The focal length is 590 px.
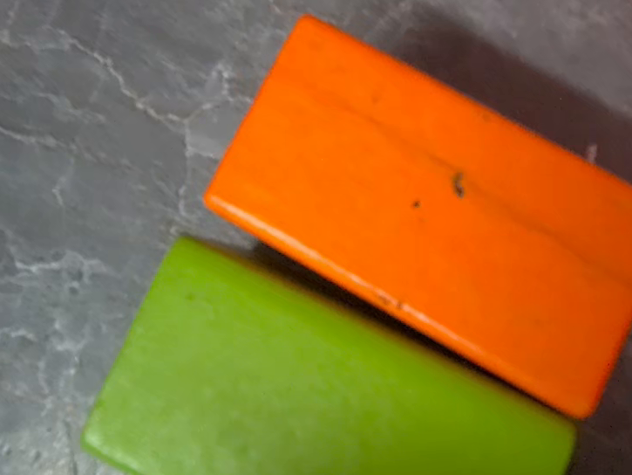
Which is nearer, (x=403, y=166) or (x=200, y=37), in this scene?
(x=403, y=166)

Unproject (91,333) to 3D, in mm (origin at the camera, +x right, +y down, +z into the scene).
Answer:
(-39, 16, 120)

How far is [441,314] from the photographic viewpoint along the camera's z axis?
0.253 ft

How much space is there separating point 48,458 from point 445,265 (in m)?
0.08

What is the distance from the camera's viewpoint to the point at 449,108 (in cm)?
7.9

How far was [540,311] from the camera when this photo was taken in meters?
0.07

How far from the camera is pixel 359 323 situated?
0.264 ft

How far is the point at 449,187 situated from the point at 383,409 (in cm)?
2.9

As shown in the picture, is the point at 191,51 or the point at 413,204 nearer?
the point at 413,204

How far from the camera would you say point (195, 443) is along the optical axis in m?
0.08

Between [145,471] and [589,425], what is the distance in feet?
0.23

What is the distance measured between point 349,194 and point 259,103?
0.058ft

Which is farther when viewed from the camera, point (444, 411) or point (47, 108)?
point (47, 108)

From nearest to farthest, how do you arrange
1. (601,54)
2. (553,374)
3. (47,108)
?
(553,374) → (601,54) → (47,108)

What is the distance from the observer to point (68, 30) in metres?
0.13

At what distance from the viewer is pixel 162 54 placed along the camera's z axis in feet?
0.40

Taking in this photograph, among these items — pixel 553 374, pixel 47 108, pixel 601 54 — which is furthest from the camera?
pixel 47 108

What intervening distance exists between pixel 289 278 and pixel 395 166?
21 mm

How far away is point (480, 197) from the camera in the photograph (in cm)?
7.7

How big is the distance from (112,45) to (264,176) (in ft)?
0.19

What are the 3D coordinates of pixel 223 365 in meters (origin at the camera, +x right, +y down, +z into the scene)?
(-0.011, 0.016, 0.083)

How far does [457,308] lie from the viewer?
0.252 feet

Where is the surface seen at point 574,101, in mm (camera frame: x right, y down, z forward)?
(49, -24, 103)
